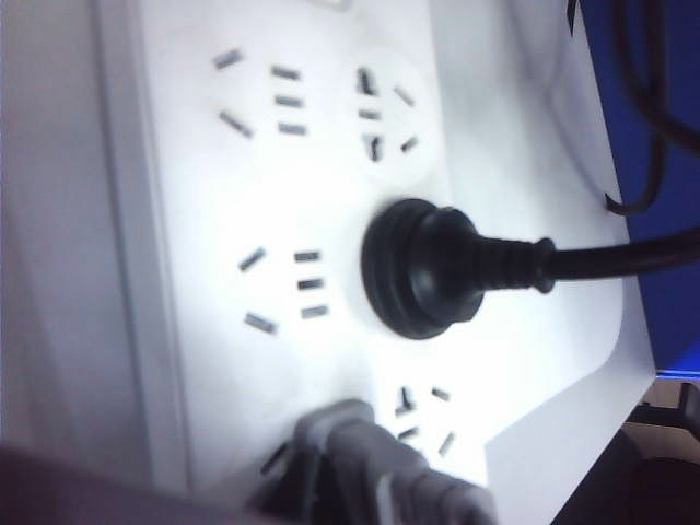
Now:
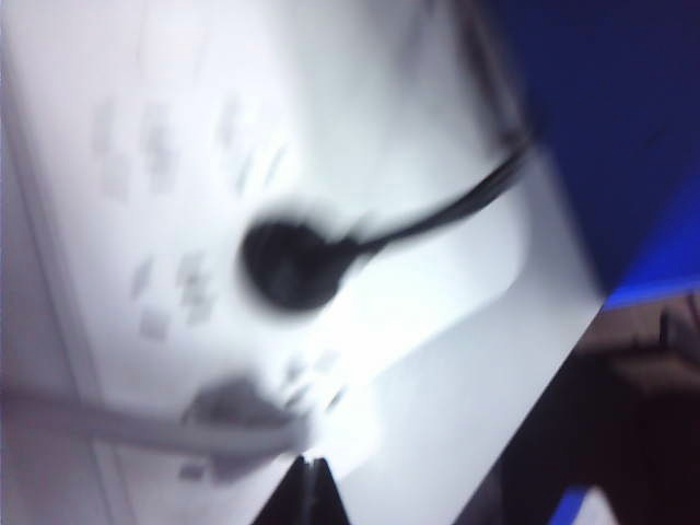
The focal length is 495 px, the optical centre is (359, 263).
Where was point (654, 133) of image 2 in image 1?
out of view
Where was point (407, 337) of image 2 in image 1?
[509, 399]
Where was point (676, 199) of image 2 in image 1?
out of view
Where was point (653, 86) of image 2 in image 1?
out of view
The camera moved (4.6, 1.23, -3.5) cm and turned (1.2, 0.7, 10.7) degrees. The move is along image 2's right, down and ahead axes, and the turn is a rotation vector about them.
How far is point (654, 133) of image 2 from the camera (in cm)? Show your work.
Same point in image 1: out of view, so can't triangulate
Estimated depth ≈ 42.7 cm
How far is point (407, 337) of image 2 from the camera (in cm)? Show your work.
Same point in image 1: (509, 399)
Lens distortion: small
With the camera's turn undone = (509, 399) rotated by (-1.2, -0.7, -10.7) degrees = (527, 380)
Shift in x = 527 - 407 = 120 px
Pixels from centre = 527 - 359 = 168 px
Depth = (focal length · move right - pixels from centre · move ahead) / shift = (495 · 4.6 - 168 · (-3.5)) / 120 = (2277 - (-588)) / 120 = 2865 / 120 = 23.9 cm
